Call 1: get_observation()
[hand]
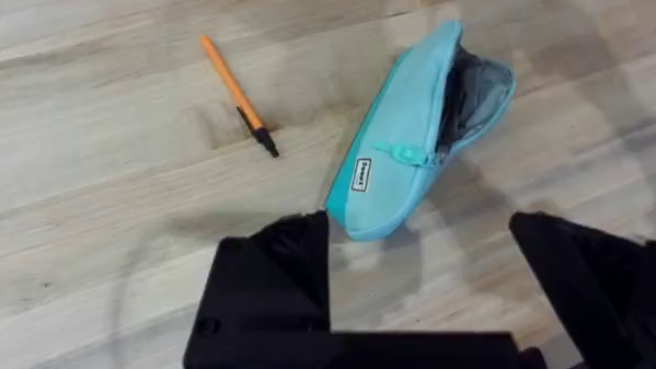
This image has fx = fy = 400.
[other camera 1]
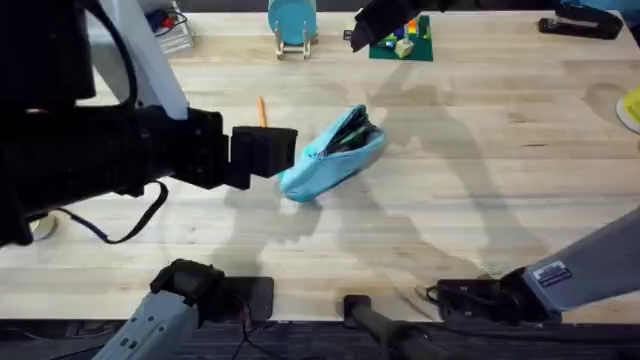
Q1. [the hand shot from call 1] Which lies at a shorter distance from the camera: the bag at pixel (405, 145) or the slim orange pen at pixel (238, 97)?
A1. The bag

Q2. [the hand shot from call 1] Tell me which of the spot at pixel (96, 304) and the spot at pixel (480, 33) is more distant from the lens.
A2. The spot at pixel (480, 33)

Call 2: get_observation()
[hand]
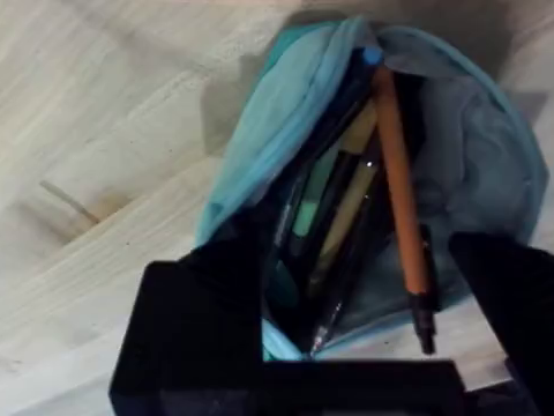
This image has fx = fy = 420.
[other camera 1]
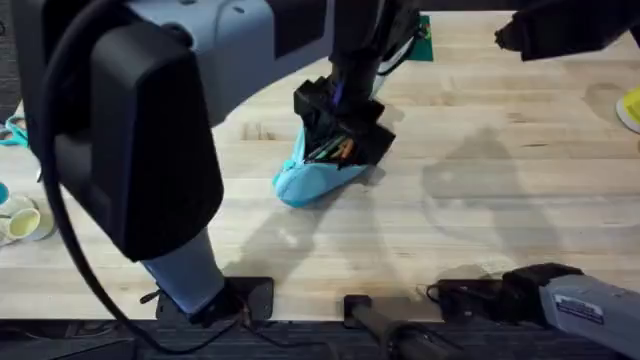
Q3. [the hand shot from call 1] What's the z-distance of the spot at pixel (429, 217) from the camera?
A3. 44.0 cm

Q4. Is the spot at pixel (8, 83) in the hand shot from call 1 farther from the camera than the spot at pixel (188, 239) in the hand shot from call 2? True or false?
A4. True

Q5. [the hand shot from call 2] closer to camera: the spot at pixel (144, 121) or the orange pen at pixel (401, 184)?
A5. The orange pen at pixel (401, 184)

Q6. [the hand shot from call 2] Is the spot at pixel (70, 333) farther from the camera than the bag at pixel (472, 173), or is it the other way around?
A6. The spot at pixel (70, 333)

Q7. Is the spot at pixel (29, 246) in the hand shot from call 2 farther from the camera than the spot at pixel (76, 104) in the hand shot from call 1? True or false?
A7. False

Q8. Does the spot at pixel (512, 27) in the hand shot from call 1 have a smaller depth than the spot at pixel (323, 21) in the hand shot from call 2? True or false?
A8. False

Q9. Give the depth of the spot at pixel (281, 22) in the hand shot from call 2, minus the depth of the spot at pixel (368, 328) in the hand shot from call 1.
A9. -20.4 cm

